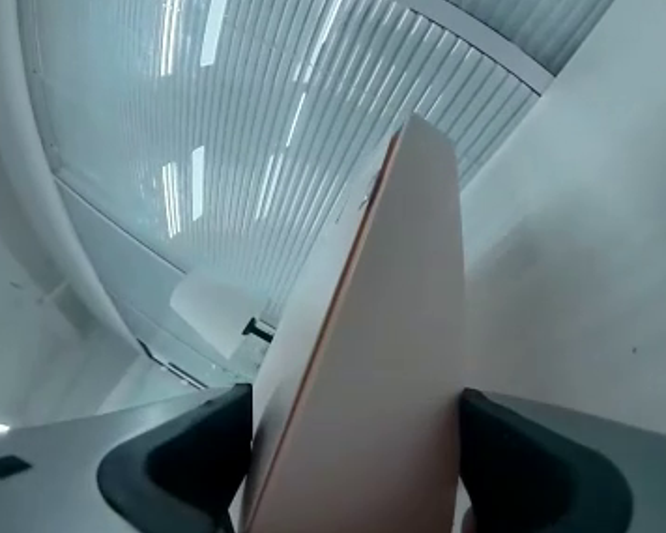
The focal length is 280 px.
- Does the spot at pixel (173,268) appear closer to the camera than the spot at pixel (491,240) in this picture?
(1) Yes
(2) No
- (2)
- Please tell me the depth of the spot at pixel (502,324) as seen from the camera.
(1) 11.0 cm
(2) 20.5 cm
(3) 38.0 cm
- (2)
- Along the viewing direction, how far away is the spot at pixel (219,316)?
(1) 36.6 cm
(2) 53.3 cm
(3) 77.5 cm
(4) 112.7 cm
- (2)
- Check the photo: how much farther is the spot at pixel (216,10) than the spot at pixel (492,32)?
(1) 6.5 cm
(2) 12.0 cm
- (2)
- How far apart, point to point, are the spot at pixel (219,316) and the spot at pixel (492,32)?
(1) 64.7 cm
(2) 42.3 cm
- (1)
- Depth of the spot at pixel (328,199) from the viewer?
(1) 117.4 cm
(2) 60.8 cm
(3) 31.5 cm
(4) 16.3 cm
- (2)
